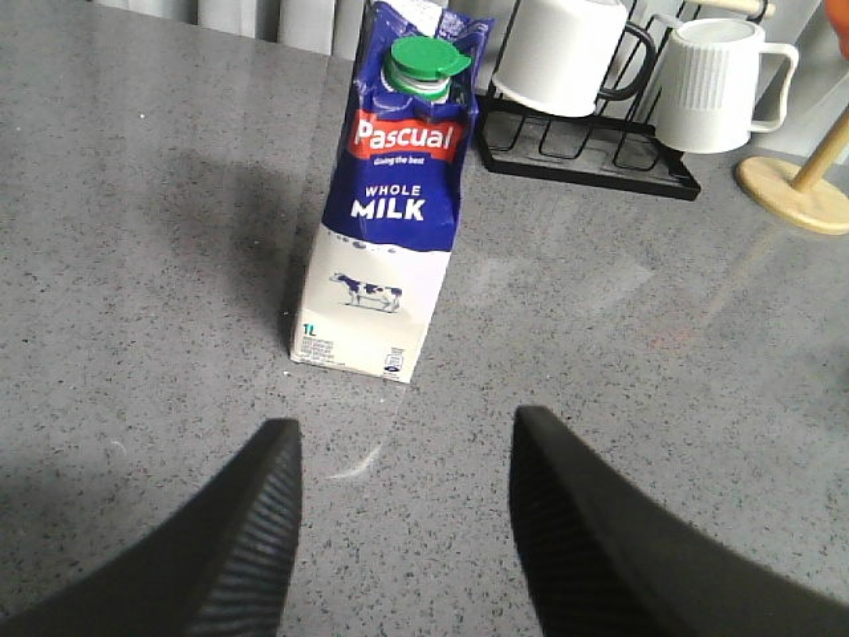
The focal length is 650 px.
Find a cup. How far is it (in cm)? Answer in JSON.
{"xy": [711, 65], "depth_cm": 56.2}
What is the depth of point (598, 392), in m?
0.431
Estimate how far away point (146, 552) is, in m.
0.075
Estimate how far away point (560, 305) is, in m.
0.490
